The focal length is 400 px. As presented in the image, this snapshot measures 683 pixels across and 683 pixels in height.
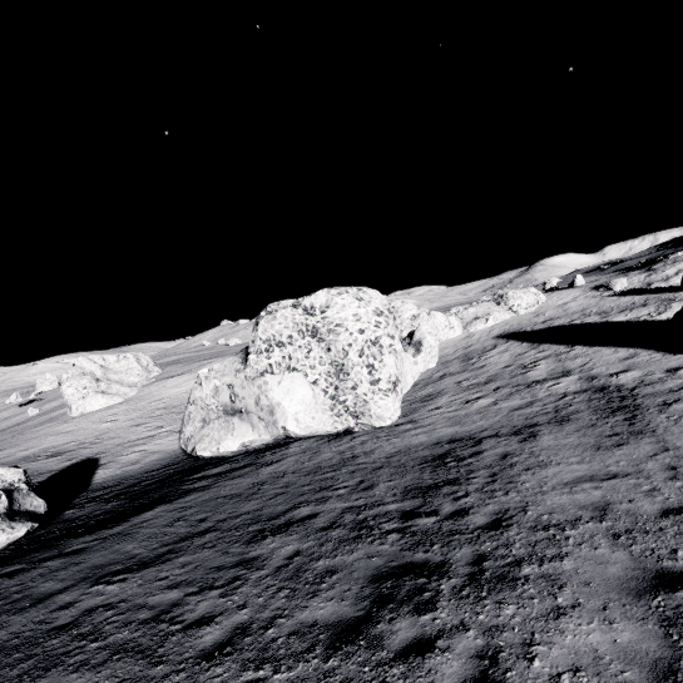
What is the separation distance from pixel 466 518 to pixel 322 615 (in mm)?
4008

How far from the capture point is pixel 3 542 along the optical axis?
14339mm

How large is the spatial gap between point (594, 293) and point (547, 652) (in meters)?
40.7

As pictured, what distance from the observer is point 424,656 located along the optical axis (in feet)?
18.0

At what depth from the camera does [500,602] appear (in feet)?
20.4

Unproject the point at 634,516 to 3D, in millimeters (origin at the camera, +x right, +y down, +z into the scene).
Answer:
(5818, 3498, 7809)

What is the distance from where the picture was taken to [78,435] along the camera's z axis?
42.8m

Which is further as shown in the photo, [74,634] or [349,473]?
[349,473]

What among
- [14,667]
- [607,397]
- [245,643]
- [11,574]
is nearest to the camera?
[245,643]

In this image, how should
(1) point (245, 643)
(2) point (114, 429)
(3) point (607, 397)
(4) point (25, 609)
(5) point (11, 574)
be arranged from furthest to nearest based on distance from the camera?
(2) point (114, 429), (3) point (607, 397), (5) point (11, 574), (4) point (25, 609), (1) point (245, 643)

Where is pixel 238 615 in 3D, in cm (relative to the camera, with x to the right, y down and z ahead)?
(-187, 504, 731)

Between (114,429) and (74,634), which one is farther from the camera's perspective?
(114,429)

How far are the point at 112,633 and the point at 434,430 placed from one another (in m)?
12.7

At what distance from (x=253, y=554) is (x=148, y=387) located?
2190 inches

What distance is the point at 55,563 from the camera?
472 inches

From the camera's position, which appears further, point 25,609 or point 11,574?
point 11,574

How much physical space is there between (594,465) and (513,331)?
24494 mm

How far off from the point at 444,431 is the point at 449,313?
27.3m

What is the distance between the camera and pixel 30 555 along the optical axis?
13.3 meters

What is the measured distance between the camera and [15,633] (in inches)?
330

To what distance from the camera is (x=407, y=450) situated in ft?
50.1

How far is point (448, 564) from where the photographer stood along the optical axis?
24.6 ft

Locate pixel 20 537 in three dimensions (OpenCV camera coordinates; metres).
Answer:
(-12.02, 7.38, 15.19)
